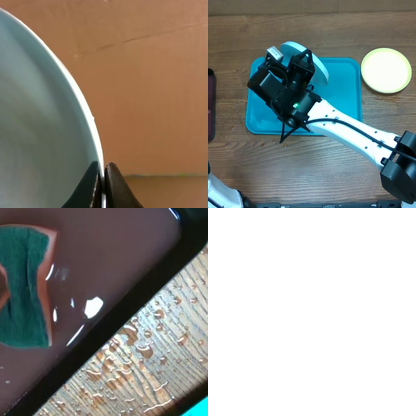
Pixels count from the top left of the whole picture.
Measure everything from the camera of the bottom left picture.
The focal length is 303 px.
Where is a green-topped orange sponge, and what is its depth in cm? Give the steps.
Pixel: (19, 285)
Endpoints: (20, 225), (20, 347)
Size in the image = 347 - 225 = 122 px
True size: about 9.0 cm
Distance = focal length * true size / size in the image = 303 * 9.0 / 122 = 22.4 cm
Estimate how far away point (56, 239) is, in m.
0.24
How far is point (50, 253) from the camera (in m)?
0.23
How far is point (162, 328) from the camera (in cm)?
27.3
